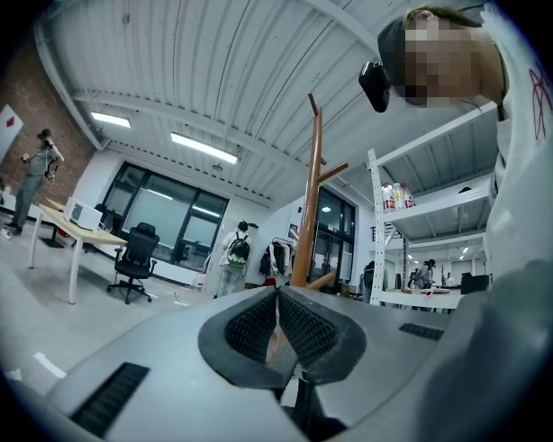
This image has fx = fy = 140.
The actual distance between pixel (317, 244) and pixel (289, 197) is close to 9 feet.
The camera's distance to pixel (289, 197) comes out to 11 feet.
The z-distance from the camera to pixel (317, 244) is 17 feet.
Pixel (262, 270) appears at a camera distance of 11 feet.
A string stretched from pixel (222, 112) to pixel (321, 274) would measure 18 feet.
